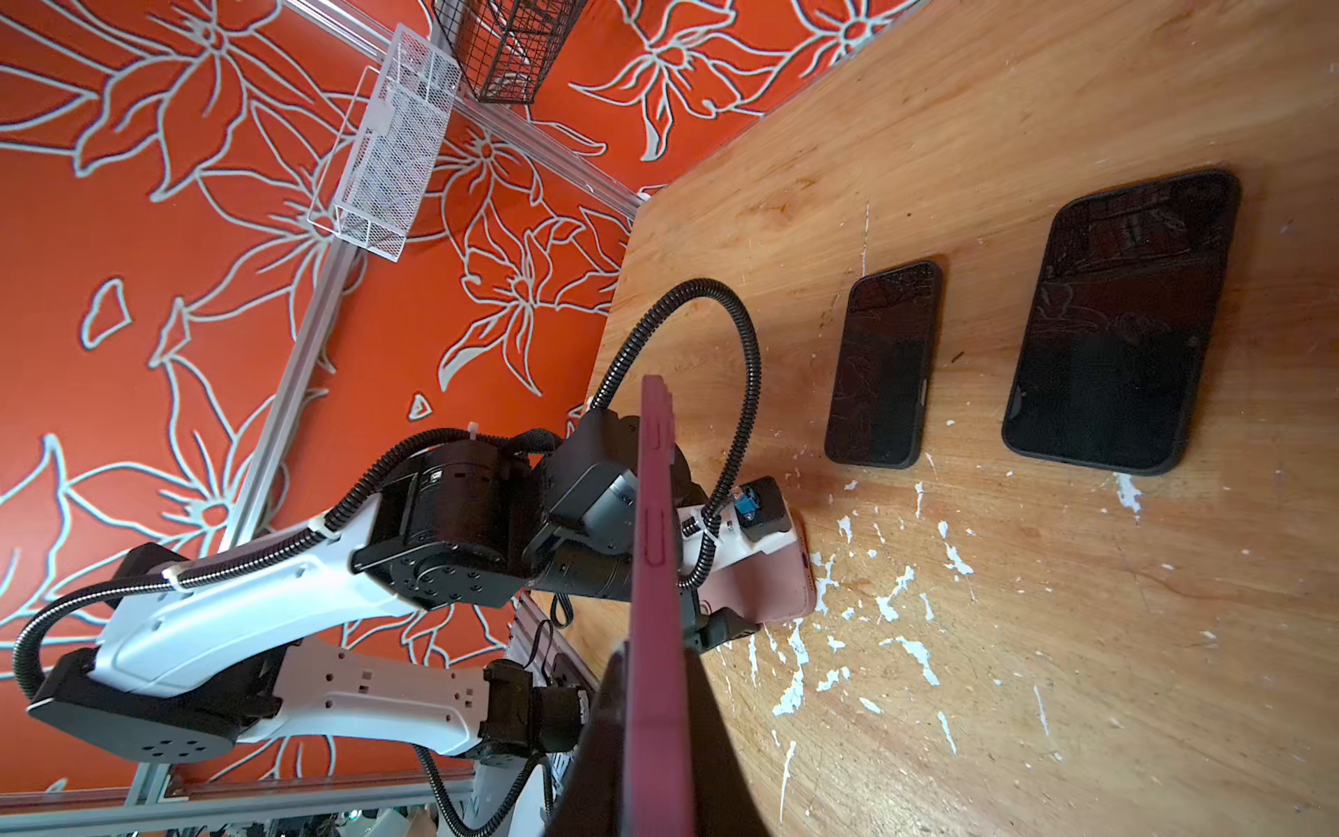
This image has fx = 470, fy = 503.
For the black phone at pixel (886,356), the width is 7 cm.
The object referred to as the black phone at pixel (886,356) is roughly 15 cm long.
